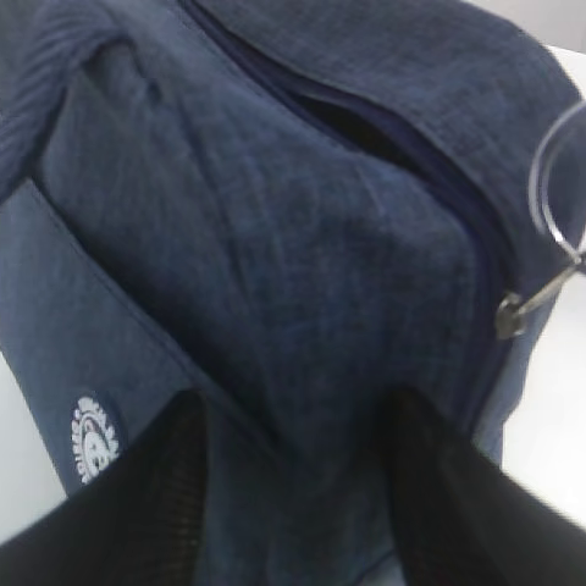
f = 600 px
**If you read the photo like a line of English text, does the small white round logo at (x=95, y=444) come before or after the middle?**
before

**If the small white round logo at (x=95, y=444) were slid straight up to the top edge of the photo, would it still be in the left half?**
yes

